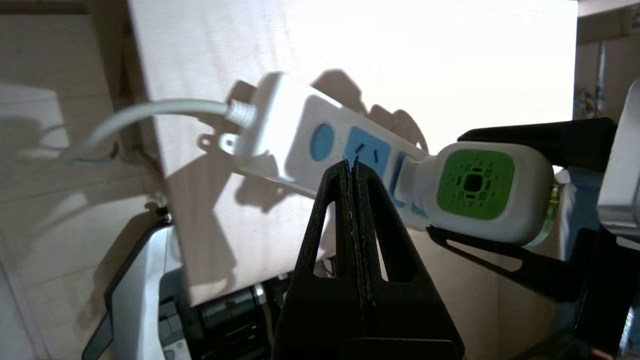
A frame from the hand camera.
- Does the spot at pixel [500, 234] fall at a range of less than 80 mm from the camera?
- no
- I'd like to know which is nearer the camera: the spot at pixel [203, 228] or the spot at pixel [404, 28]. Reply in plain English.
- The spot at pixel [203, 228], it seems.
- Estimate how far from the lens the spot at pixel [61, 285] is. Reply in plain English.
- About 788 mm from the camera.
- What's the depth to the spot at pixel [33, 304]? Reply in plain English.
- About 765 mm from the camera.
